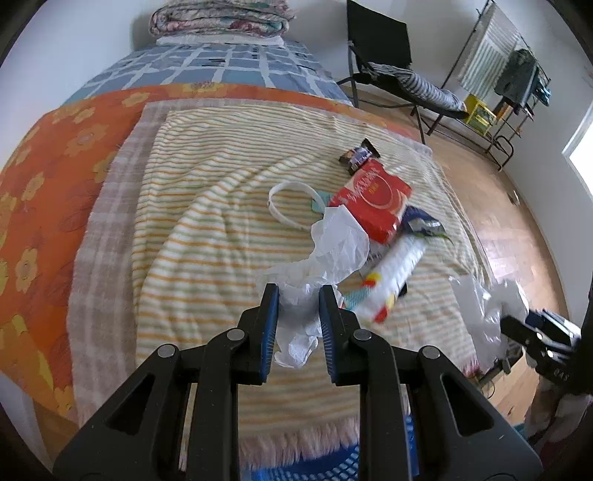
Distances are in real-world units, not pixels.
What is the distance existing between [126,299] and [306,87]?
679 mm

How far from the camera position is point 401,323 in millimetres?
223

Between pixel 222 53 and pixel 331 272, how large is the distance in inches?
39.62

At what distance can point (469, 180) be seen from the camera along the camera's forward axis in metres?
1.286

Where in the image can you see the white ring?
(287, 207)

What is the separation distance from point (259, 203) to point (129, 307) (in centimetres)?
17.7

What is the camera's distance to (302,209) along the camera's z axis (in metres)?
0.266

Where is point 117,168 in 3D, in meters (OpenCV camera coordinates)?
(-0.244, -0.088, 0.229)

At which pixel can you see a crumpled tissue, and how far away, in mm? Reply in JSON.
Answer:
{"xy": [300, 318], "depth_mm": 116}

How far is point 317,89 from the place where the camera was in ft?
1.935

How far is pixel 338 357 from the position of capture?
2.67 inches

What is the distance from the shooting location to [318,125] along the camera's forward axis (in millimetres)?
387

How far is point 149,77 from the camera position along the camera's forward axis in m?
0.466

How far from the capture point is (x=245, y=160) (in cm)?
28.4

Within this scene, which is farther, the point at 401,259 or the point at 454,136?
the point at 454,136

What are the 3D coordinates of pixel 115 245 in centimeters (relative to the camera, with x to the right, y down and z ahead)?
(-18.9, 1.2, 18.2)

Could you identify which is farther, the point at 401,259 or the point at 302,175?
the point at 302,175

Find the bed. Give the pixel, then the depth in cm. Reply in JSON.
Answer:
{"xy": [185, 221], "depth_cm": 20.8}

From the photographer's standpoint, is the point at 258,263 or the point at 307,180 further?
the point at 307,180

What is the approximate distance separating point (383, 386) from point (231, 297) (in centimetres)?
16.4
